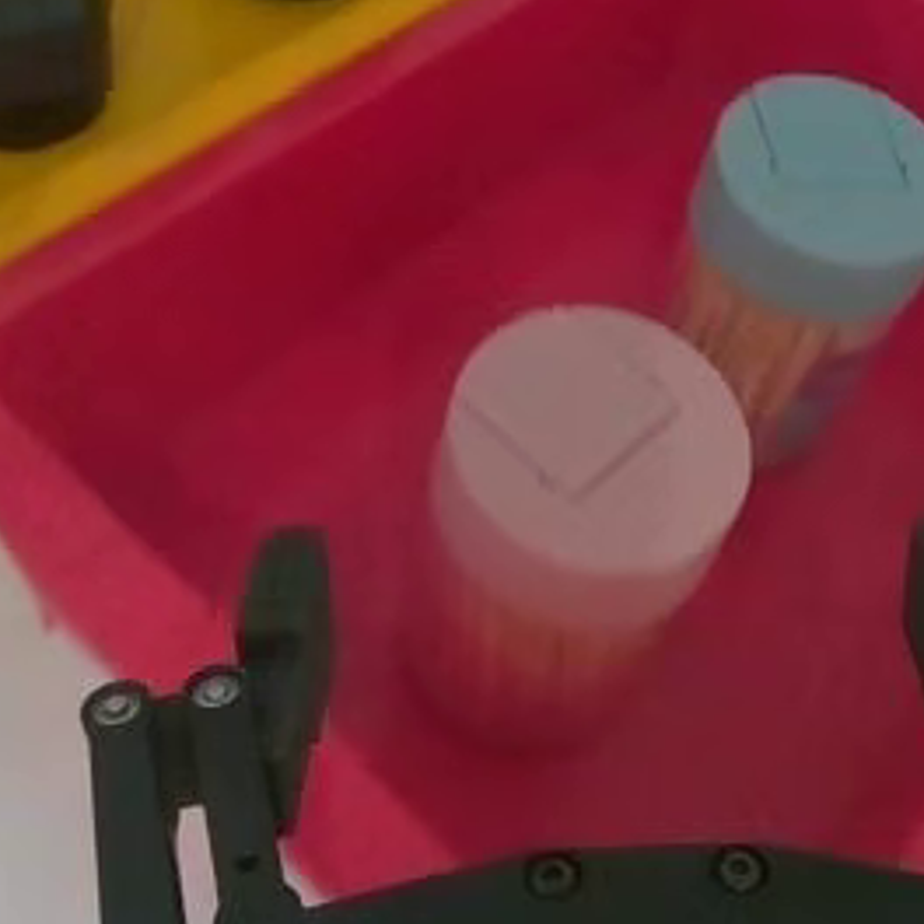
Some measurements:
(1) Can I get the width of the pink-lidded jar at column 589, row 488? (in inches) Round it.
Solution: 2
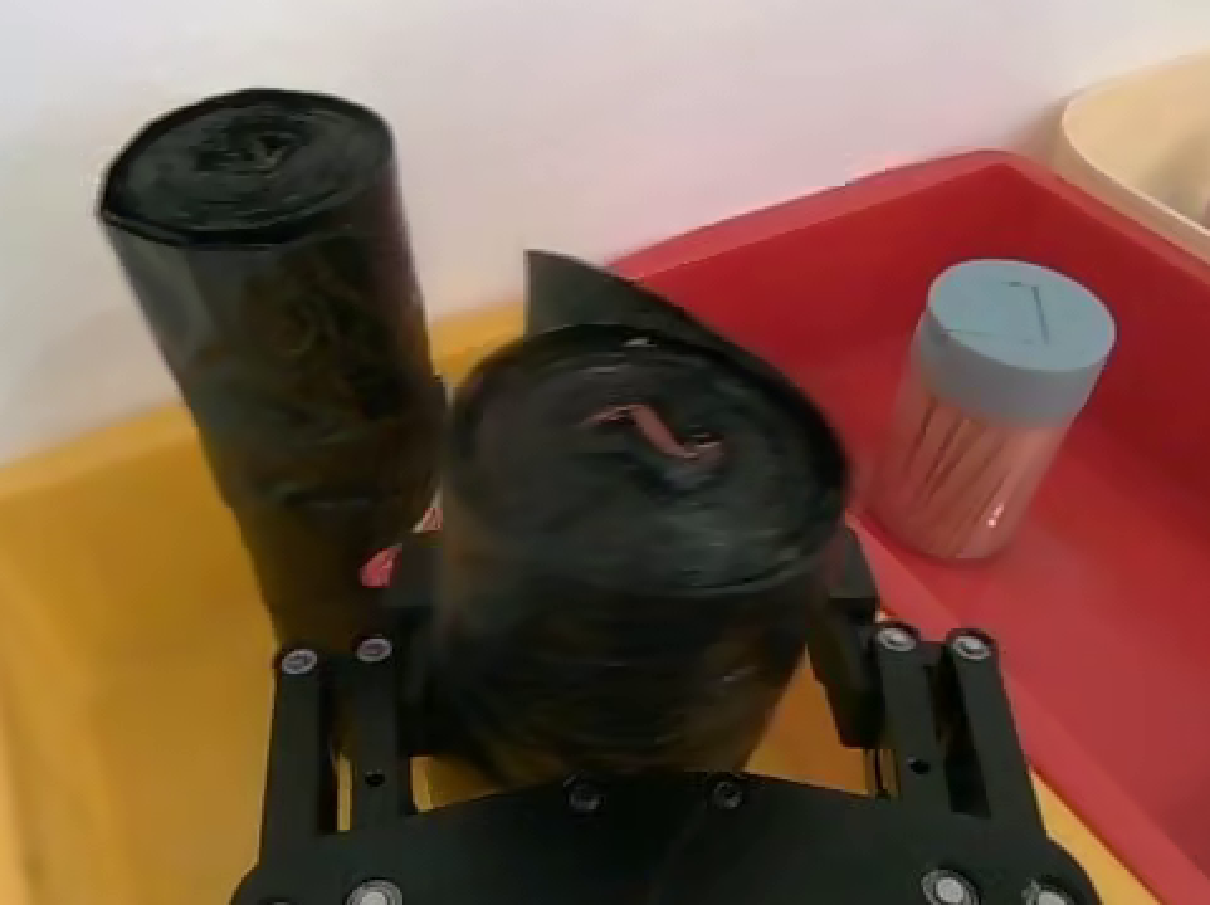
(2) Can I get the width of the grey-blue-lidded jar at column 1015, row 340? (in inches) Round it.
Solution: 2
